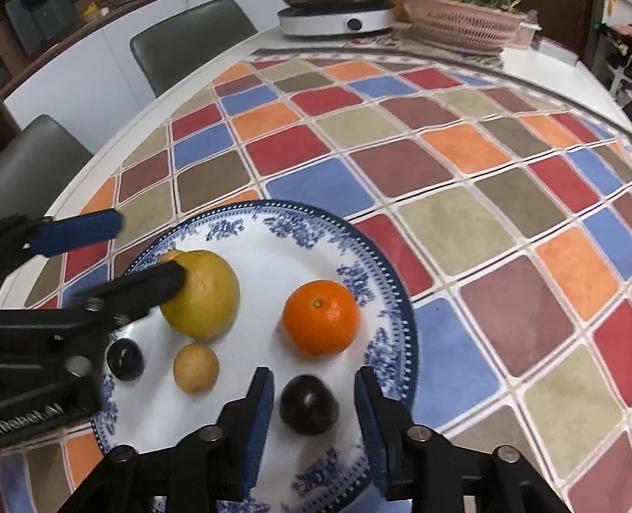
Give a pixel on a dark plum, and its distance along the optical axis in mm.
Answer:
[308, 405], 110 mm

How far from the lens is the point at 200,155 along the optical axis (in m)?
0.305

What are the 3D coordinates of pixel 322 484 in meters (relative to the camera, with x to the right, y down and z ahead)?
(0.003, 0.107, 0.116)

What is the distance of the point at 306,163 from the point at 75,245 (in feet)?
0.640

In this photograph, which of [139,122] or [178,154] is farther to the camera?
[139,122]

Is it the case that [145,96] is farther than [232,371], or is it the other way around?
[145,96]

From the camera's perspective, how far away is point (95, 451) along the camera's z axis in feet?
0.463

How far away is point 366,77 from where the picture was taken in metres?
0.366

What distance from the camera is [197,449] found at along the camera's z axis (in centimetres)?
5.8

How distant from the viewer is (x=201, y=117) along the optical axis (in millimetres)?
364

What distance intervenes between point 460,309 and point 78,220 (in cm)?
22.7

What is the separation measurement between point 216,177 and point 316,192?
103 millimetres

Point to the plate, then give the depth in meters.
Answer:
(388, 299), 0.165 meters

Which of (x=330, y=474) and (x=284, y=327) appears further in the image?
(x=284, y=327)

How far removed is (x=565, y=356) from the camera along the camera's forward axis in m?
0.139

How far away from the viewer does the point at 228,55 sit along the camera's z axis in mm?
550

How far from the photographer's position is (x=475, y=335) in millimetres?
159

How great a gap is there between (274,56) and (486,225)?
48.9 cm

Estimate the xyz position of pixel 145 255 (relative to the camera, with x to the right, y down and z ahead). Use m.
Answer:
(-0.133, -0.004, 0.215)
